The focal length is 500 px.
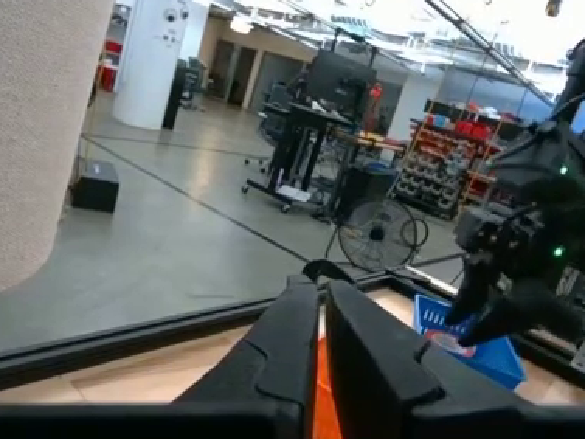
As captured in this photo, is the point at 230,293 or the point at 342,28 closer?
the point at 230,293

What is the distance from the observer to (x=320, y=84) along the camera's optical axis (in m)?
3.54

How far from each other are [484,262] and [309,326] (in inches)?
19.41

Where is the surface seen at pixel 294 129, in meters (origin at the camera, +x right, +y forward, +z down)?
(0.009, 3.534, -0.632)

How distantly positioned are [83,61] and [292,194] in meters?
3.49

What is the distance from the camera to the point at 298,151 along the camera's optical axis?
3604 millimetres

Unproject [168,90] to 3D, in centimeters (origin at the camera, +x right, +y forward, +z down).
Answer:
(-105.0, 419.6, -108.8)

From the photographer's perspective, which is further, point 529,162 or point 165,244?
point 165,244

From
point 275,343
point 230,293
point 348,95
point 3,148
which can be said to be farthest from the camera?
point 348,95

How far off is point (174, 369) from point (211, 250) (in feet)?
7.33

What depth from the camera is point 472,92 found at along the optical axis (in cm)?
433.7

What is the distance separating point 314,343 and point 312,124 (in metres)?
3.50

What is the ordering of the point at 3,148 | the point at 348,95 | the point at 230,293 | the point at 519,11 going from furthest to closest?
the point at 519,11 → the point at 348,95 → the point at 230,293 → the point at 3,148

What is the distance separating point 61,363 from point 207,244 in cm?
233.4

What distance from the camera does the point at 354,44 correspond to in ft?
14.71

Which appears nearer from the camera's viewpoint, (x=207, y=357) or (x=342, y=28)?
(x=207, y=357)

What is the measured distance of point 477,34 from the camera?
13.709 feet

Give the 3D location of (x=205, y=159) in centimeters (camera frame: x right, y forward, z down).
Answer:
(-77.5, 444.9, -53.8)

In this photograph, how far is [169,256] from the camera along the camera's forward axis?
2.40m

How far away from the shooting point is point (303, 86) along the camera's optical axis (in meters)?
3.56

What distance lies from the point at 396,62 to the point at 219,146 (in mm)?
1752

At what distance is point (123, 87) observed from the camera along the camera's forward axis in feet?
13.54

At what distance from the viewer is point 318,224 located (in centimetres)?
371.8
